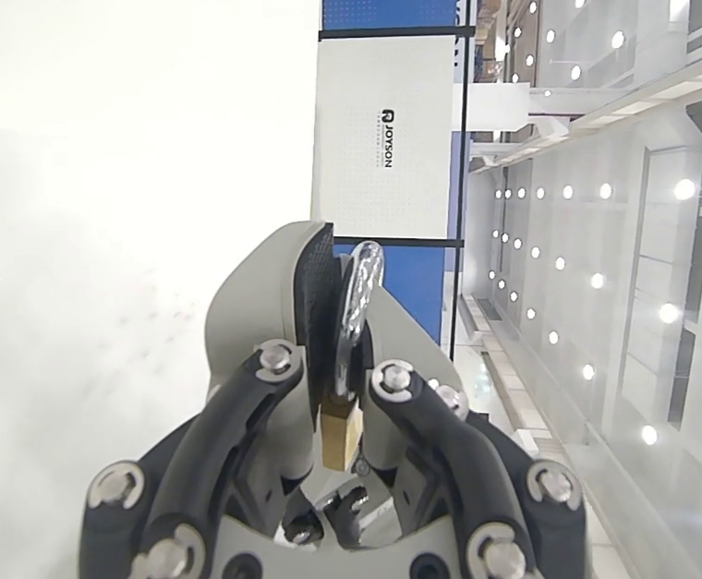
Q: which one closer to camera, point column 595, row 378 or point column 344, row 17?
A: point column 344, row 17
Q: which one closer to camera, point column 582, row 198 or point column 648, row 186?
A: point column 648, row 186
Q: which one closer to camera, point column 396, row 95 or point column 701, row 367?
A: point column 396, row 95
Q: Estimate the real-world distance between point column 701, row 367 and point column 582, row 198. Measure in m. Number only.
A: 3.47
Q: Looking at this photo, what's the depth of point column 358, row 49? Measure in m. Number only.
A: 2.96
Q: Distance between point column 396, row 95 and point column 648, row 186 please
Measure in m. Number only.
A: 5.51
